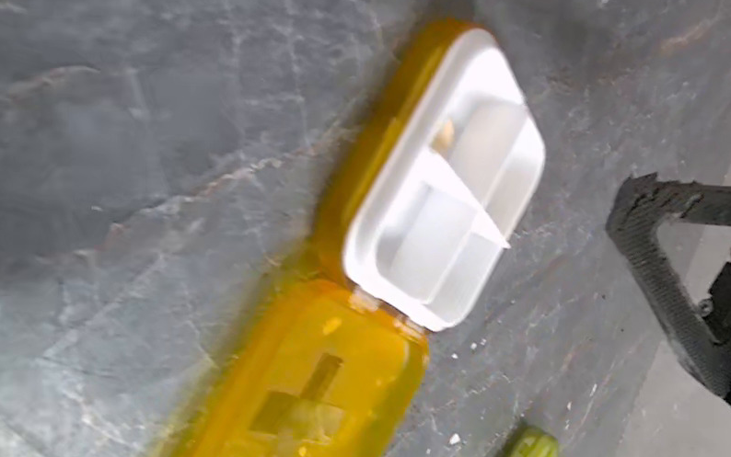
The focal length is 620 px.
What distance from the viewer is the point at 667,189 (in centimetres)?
15.5

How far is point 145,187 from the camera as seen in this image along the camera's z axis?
116mm

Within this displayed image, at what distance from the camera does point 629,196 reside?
15.5cm

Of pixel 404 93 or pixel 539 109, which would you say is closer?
pixel 404 93

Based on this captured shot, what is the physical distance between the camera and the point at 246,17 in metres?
0.119

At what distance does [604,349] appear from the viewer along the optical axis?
15.93 inches

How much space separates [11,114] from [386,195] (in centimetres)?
7.3

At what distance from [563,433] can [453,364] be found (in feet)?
0.699

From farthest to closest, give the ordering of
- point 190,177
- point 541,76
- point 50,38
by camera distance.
point 541,76
point 190,177
point 50,38

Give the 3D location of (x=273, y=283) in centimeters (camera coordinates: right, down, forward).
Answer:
(-2.0, 1.3, 14.9)

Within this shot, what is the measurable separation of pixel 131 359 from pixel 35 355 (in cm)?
1.8

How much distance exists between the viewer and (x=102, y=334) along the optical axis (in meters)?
0.119

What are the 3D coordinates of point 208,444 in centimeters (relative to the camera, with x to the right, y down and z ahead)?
(-3.5, 4.7, 14.5)

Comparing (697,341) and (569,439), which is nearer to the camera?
(697,341)

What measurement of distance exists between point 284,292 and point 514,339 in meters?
0.155

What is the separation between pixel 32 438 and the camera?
0.116m

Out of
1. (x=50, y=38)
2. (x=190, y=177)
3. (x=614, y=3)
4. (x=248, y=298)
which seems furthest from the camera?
(x=614, y=3)

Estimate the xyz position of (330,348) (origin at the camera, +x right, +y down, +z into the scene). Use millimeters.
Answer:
(-8, 29, 161)

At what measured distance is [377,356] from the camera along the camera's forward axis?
0.177 m

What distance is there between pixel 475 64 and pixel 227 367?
8.9 centimetres

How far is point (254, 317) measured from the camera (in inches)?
5.78

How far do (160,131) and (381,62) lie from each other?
0.057 meters

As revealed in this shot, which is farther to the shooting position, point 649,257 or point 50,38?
point 649,257
